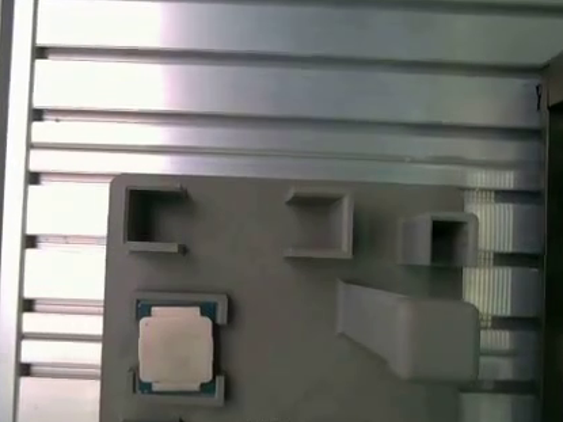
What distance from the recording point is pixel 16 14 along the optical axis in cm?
33.0

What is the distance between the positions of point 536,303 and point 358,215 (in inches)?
4.95

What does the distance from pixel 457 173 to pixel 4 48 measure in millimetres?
297

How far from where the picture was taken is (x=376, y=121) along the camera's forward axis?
35.0cm

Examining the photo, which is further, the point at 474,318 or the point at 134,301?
the point at 134,301

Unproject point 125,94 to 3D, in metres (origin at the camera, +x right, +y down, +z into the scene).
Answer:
(-0.098, -0.074, 0.335)

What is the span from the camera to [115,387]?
31.2cm

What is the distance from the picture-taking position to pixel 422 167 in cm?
35.0

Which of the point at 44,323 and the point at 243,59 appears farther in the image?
the point at 243,59

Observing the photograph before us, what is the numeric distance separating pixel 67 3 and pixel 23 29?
0.105ft

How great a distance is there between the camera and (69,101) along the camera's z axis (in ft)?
1.085

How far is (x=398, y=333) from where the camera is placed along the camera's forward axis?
19.7 cm

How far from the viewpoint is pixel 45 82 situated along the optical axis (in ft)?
1.082

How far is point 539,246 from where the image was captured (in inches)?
13.93

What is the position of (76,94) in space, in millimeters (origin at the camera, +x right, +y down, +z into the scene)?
(-129, -74, 331)

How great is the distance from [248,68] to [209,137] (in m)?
0.050

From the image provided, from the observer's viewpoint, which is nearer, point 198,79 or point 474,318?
point 474,318
